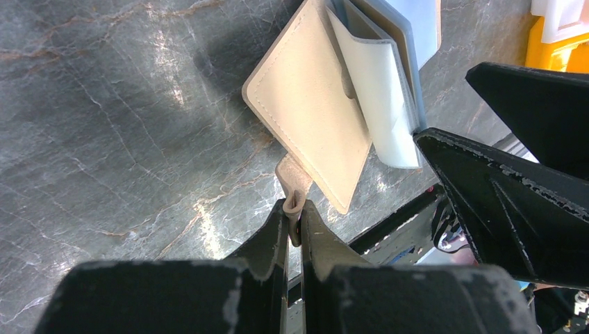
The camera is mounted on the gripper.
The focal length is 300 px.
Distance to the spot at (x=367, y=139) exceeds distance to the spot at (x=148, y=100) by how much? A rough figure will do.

8 cm

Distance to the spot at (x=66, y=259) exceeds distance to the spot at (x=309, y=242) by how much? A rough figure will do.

3 cm

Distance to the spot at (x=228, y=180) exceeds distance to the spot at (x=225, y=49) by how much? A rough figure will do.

3 cm

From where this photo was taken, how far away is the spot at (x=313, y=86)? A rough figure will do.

14 cm

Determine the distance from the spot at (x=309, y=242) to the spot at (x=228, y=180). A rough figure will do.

8 cm

